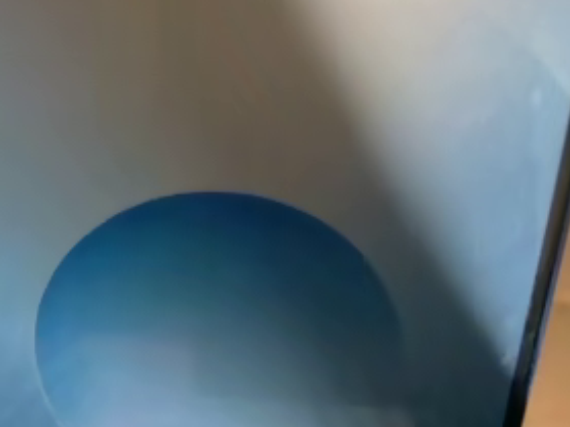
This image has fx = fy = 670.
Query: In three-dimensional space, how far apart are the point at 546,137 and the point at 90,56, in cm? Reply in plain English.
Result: The distance of the point at 546,137 from the point at 90,56 is about 4.8 centimetres.
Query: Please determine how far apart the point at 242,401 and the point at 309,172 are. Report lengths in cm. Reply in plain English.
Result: The distance from the point at 242,401 to the point at 309,172 is 3.0 centimetres.
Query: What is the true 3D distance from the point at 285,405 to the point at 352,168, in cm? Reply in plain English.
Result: In the real scene, the point at 285,405 and the point at 352,168 are separated by 3.1 centimetres, point to point.
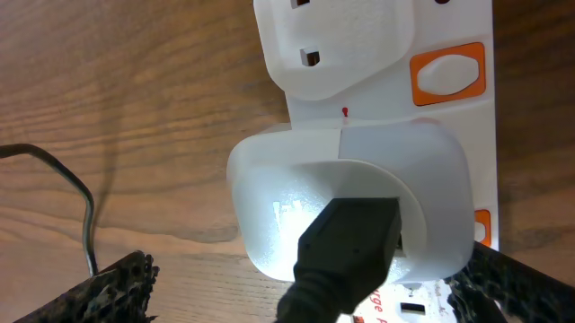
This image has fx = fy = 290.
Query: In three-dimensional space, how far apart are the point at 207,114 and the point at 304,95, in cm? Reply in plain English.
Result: The distance of the point at 207,114 from the point at 304,95 is about 6.9 centimetres.
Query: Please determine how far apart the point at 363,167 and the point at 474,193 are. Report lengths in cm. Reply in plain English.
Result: The distance from the point at 363,167 to the point at 474,193 is 5.3 centimetres.
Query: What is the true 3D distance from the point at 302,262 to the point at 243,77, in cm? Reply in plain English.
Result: In the real scene, the point at 302,262 and the point at 243,77 are separated by 10.7 centimetres, point to point.
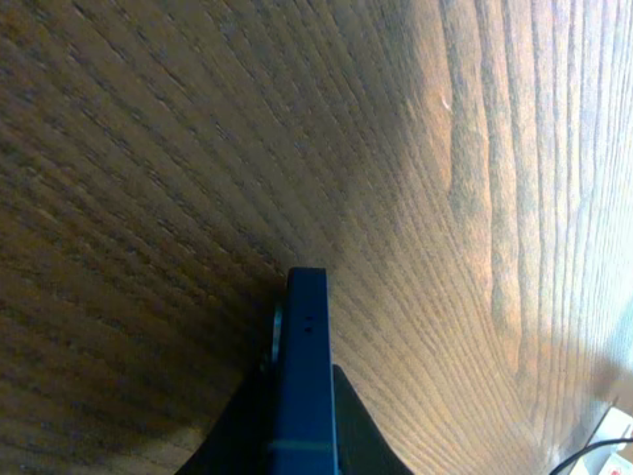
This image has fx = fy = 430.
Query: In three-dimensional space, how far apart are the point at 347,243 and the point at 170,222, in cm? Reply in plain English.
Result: The distance of the point at 347,243 from the point at 170,222 is about 4.4 centimetres.
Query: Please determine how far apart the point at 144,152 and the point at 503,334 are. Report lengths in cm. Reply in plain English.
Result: The distance from the point at 144,152 to the point at 503,334 is 18.4 centimetres.
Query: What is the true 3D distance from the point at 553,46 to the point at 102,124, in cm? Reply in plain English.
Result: In the real scene, the point at 553,46 and the point at 102,124 are separated by 13.1 centimetres, point to point.
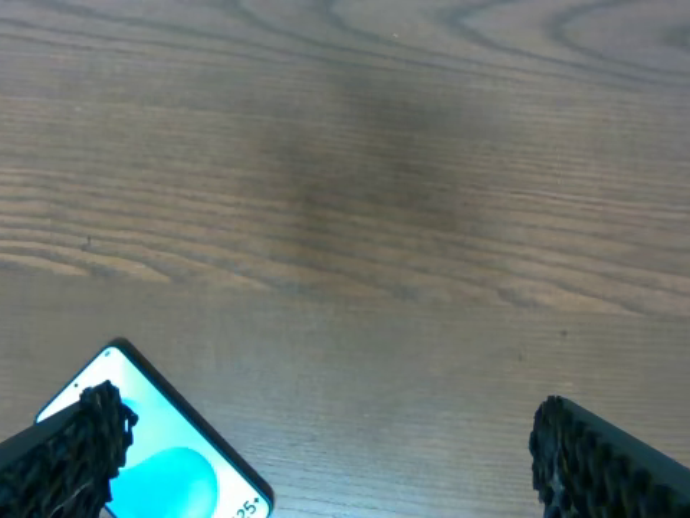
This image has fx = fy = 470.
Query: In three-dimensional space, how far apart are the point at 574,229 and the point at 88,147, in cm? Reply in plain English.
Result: The distance of the point at 574,229 from the point at 88,147 is about 38.4 centimetres.
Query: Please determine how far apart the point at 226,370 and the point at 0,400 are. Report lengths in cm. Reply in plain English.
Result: The distance from the point at 226,370 to the point at 0,400 is 15.5 centimetres.
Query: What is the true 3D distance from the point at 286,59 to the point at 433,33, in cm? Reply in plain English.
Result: In the real scene, the point at 286,59 and the point at 433,33 are separated by 12.8 centimetres, point to point.
